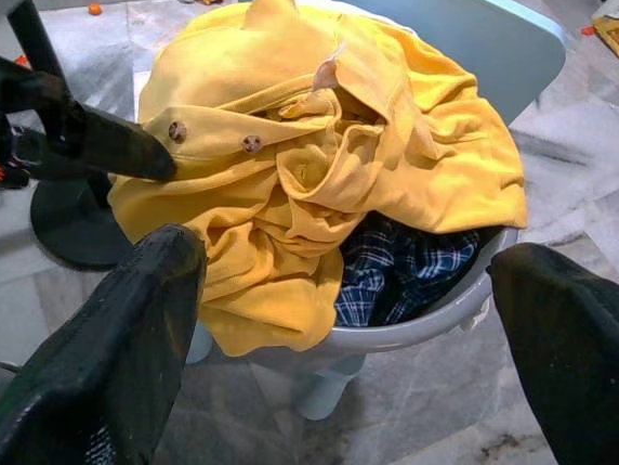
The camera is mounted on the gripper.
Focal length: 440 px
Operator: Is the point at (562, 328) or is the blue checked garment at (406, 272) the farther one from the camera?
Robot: That's the blue checked garment at (406, 272).
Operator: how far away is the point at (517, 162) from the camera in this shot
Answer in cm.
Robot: 40.2 cm, roughly.
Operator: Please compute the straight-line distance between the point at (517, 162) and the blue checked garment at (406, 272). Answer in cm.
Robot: Roughly 15.1 cm.
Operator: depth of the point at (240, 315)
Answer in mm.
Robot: Roughly 276 mm.
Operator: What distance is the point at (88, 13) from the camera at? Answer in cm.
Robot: Roughly 122.8 cm from the viewpoint.
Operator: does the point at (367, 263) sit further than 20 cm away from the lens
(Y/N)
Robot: Y.
